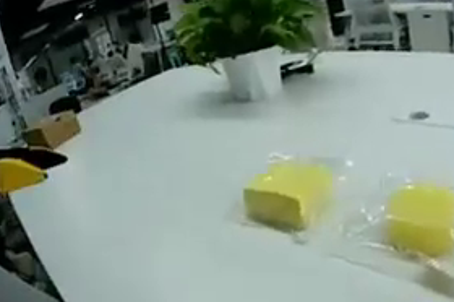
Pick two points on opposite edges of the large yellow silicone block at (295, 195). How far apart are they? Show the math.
Actual size ≈ 10.0 cm
Edges: (246, 188), (329, 200)
Size in pixels = √((329 - 246)² + (200 - 188)²) = 84 px
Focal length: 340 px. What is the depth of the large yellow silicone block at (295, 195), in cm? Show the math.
Distance from the camera = focal length · actual size / size in pixels = 340 · 10.0 / 84 = 40.5 cm
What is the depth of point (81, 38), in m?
5.043
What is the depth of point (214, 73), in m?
1.401
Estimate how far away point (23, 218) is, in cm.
61.5
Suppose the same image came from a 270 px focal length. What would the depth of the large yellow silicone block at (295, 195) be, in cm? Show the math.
Distance from the camera = focal length · actual size / size in pixels = 270 · 10.0 / 84 = 32.1 cm
